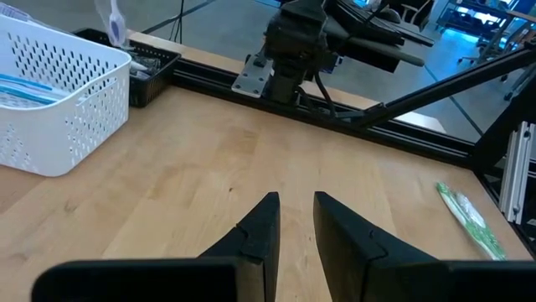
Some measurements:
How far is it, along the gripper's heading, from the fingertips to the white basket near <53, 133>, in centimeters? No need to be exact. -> 12 centimeters.
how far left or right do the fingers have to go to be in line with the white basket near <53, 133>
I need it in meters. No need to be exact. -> Left by 0.20 meters.
